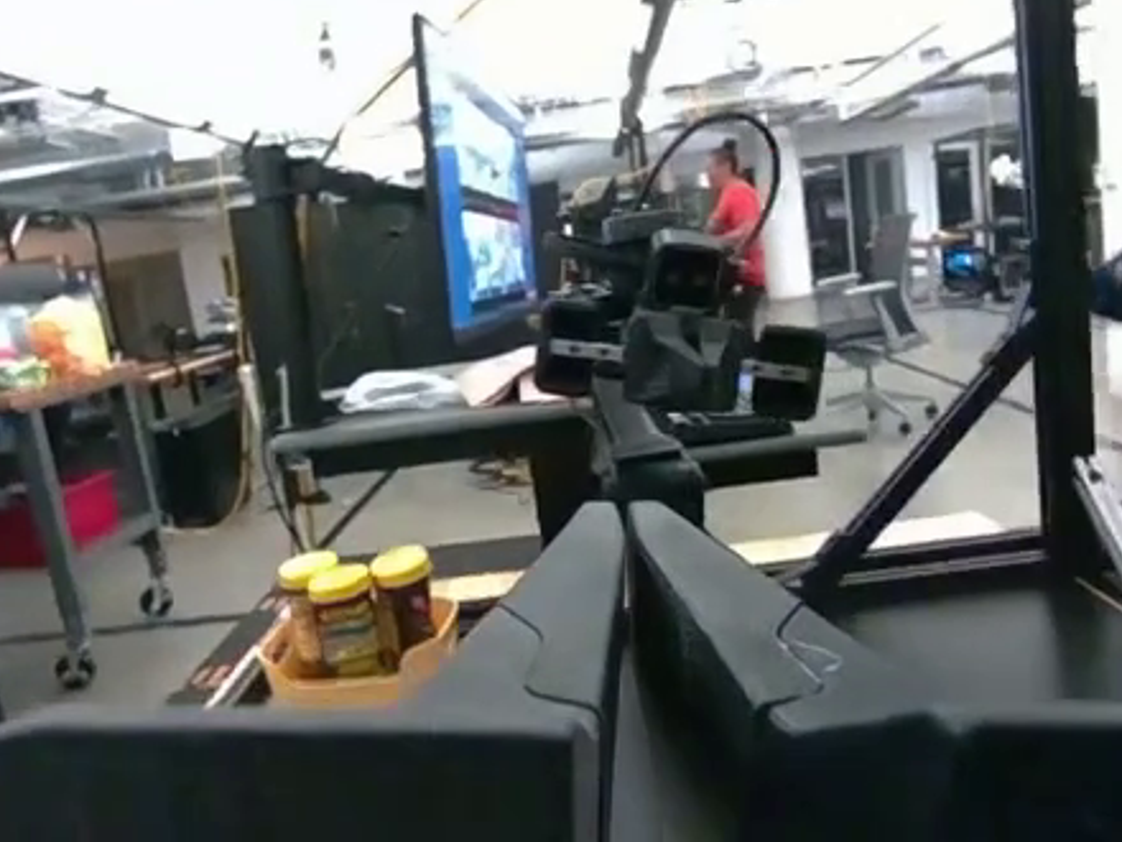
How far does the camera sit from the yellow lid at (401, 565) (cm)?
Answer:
68 centimetres
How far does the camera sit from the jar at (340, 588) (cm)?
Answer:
65 centimetres
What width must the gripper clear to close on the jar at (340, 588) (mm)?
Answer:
47 millimetres
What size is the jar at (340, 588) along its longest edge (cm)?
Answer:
8 centimetres
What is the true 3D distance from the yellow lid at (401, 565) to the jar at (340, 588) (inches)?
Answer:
2 inches
